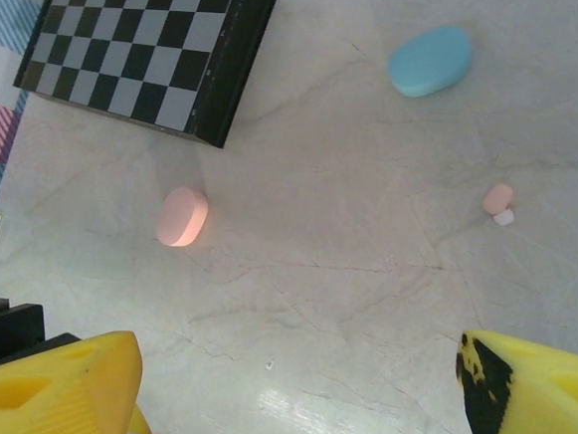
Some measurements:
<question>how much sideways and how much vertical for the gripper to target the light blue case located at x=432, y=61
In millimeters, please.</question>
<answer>100 mm to the right and 41 mm up, then it's aligned.</answer>
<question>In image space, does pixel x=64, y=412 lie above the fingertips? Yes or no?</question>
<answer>No.</answer>
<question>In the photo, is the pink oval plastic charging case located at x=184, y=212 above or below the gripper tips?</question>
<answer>The pink oval plastic charging case located at x=184, y=212 appears above the gripper tips in the photo.</answer>
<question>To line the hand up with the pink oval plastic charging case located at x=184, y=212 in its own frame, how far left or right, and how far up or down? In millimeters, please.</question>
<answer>The sideways and vertical offset from the gripper's axis to the pink oval plastic charging case located at x=184, y=212 is 104 mm to the left and 97 mm down.</answer>
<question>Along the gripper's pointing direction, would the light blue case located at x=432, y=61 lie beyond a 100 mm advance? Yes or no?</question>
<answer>Yes.</answer>
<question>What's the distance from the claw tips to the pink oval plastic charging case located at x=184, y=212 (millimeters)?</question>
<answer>approx 296 mm</answer>
